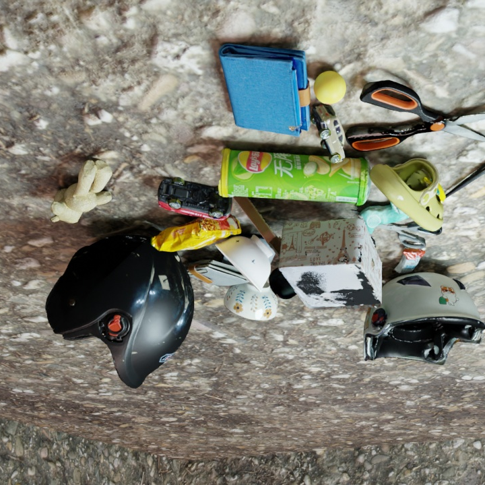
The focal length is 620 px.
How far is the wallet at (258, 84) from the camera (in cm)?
77.7
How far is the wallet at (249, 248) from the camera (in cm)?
118.5
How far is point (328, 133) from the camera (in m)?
0.829
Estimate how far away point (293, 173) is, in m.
0.875
